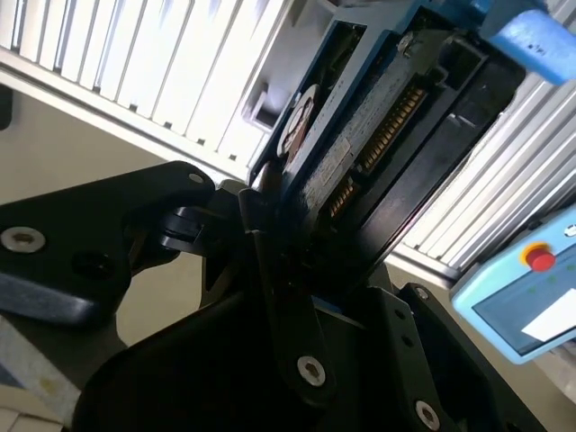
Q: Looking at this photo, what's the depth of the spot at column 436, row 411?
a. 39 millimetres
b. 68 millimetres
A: b.
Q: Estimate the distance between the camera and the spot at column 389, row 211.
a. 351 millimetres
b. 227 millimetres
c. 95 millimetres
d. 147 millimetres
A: c.
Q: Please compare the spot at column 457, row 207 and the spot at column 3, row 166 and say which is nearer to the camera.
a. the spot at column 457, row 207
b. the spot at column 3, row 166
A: a.
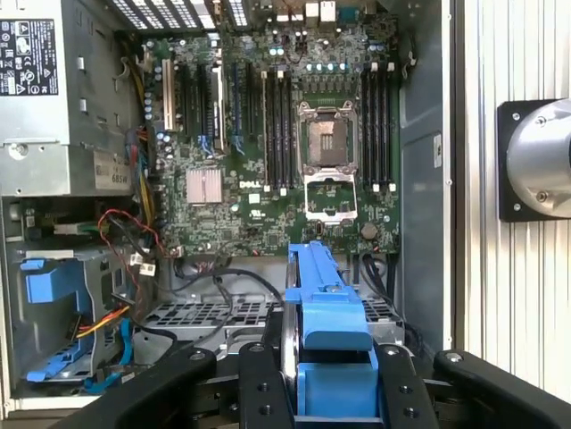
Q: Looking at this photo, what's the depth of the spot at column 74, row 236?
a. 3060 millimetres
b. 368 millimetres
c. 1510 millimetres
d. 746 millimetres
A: b.
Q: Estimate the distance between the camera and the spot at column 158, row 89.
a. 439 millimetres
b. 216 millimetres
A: a.
